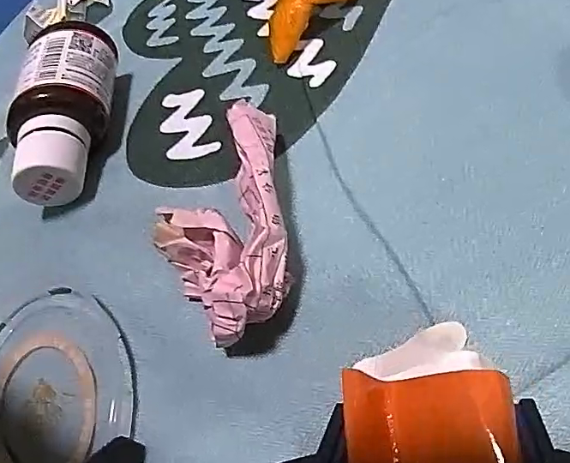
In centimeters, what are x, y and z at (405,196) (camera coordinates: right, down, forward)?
(3.6, -1.1, 15.6)

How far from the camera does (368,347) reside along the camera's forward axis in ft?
0.456

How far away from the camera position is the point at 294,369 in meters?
0.143

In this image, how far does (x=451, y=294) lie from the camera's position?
13.8 centimetres

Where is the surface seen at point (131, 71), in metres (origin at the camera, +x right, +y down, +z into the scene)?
(-0.074, -0.073, 0.231)

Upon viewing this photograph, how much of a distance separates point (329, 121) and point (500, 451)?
0.124 meters

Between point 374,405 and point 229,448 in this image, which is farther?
point 229,448

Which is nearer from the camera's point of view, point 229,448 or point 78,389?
point 229,448

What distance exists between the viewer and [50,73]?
18.2 centimetres

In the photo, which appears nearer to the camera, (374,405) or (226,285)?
(374,405)

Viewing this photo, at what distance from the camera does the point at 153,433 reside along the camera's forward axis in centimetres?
14.9

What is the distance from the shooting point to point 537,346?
0.123 meters

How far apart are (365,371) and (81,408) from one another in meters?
0.104

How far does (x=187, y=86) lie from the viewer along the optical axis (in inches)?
8.34

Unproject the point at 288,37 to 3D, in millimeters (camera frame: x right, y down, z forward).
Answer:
(-2, -74, 194)

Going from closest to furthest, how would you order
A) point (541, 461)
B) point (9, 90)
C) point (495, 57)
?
1. point (541, 461)
2. point (495, 57)
3. point (9, 90)

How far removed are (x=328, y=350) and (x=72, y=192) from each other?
0.388ft

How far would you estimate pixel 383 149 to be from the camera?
0.166m

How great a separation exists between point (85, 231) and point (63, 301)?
0.028 meters

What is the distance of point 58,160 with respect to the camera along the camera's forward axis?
0.178 metres

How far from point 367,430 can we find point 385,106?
0.114 metres

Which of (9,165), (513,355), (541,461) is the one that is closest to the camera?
(541,461)

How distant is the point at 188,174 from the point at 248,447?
97 millimetres
